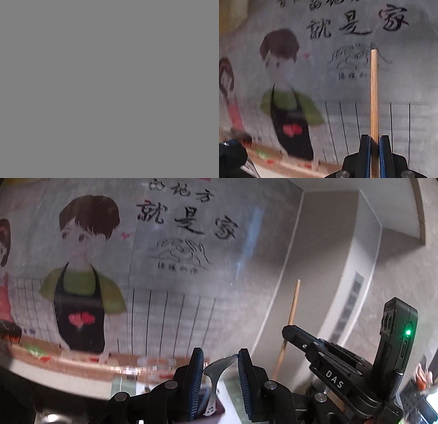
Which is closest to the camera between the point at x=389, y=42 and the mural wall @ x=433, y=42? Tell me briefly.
The mural wall @ x=433, y=42 sits closer.
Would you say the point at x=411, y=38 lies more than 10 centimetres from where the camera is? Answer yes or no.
yes
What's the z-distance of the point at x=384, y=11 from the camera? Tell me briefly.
Its depth is about 31.6 centimetres.
